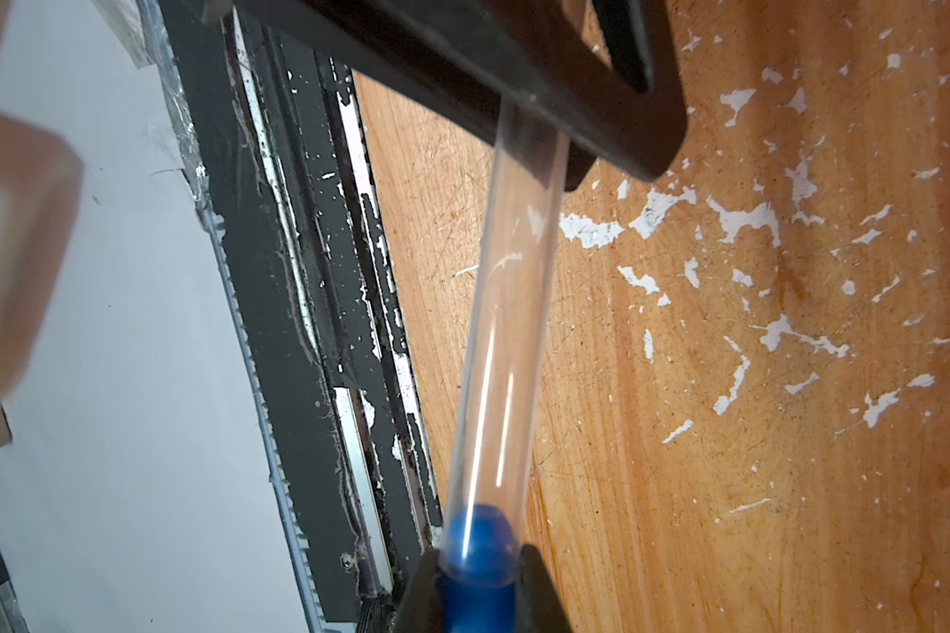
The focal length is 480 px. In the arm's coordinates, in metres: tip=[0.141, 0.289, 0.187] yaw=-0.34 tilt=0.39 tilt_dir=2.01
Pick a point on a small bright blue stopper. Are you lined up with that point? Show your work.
Small bright blue stopper: pixel (479, 593)
Spot straight below the gripper: (484, 572)
Offset right in the picture ≈ 0.002 m
Offset up in the picture ≈ 0.005 m (measured in the arm's xy plane; from this camera angle, the point appears below the landing spot)
Picture right, in the arm's axes = (cos(yaw), sin(yaw)) = (cos(-0.34), sin(-0.34)) = (0.943, -0.333)
Picture up, in the arm's axes = (-sin(yaw), cos(yaw)) = (0.333, 0.943)
Move = offset right × picture right + offset up × picture up = 0.002 × (0.943, -0.333) + 0.005 × (0.333, 0.943) = (0.004, 0.004) m
Goal = tip + move = (0.141, 0.289) + (0.004, 0.004) = (0.145, 0.293) m
Distance to move = √(0.004² + 0.004²) = 0.006 m
Lined up (within 0.02 m)? 0.006 < 0.02, so yes
